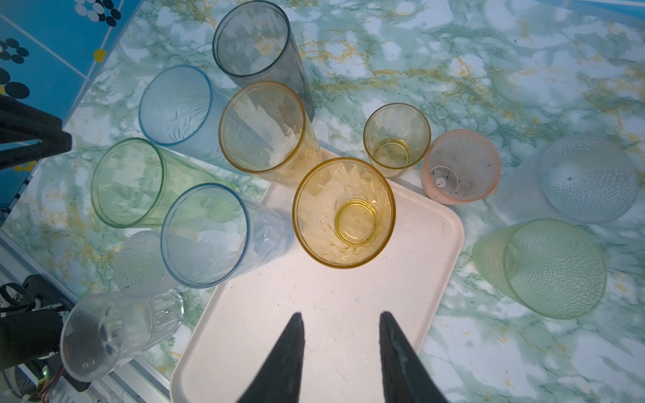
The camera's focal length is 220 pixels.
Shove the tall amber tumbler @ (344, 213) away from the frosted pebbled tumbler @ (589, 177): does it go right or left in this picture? Left.
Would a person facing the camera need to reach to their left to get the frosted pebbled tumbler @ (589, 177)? Yes.
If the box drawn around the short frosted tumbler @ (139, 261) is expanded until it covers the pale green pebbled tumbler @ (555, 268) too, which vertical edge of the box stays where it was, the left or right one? Left.
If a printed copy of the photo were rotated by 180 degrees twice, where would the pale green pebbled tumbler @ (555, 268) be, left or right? Right.
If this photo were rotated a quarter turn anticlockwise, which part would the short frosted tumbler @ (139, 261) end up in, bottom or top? Bottom.
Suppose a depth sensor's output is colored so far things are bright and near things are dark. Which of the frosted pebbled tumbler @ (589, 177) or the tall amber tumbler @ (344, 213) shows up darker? The frosted pebbled tumbler.
